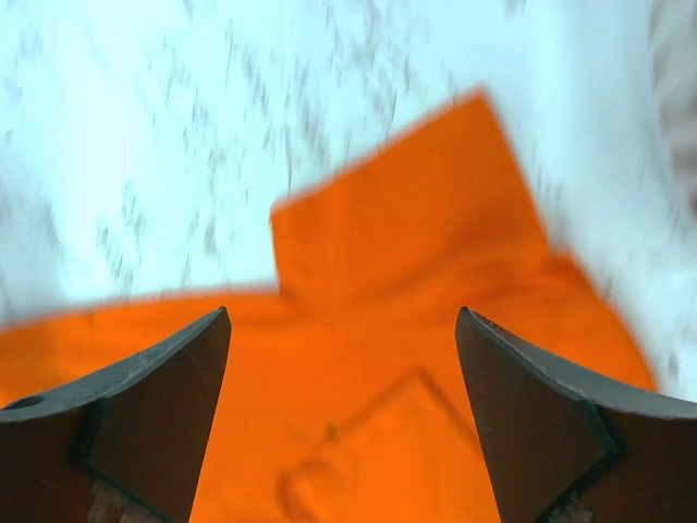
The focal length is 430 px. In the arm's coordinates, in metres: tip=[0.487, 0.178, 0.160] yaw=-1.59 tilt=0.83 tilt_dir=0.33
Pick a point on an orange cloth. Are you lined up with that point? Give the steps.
Orange cloth: pixel (427, 231)
Where the gripper would land if it went straight down: (416, 275)
Error right in the picture ≈ 0.007 m
Error up in the picture ≈ 0.028 m
Picture right, in the arm's axes = (cos(yaw), sin(yaw)) = (cos(-1.59), sin(-1.59)) = (-0.019, -1.000)
Picture up, in the arm's axes = (-sin(yaw), cos(yaw)) = (1.000, -0.019)
Move = error right × picture right + error up × picture up = 0.007 × (-0.019, -1.000) + 0.028 × (1.000, -0.019) = (0.028, -0.008) m
New position = tip + move = (0.487, 0.178) + (0.028, -0.008) = (0.515, 0.170) m
Distance to move = √(0.028² + (-0.008)²) = 0.029 m
Lined up (within 0.02 m)? 0.029 ≥ 0.02, so no
